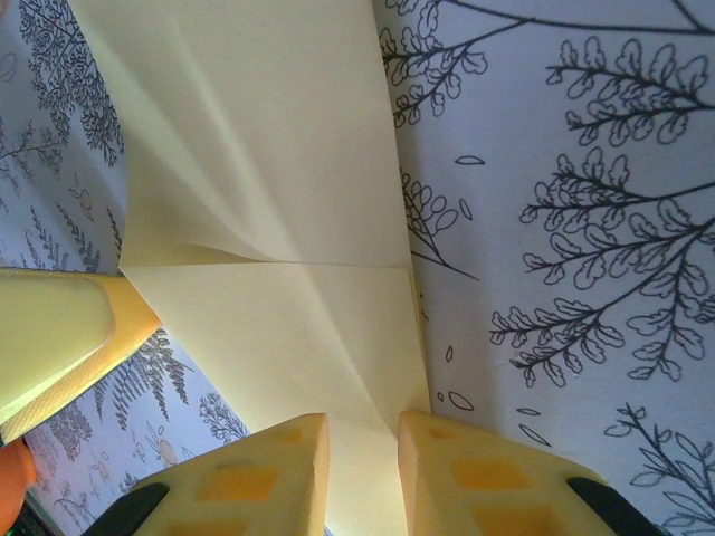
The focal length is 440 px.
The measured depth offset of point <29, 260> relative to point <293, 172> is 11.7 centimeters.
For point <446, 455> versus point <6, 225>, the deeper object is point <6, 225>.
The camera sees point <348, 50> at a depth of 7.9 centimeters.
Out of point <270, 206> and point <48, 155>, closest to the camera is point <270, 206>.
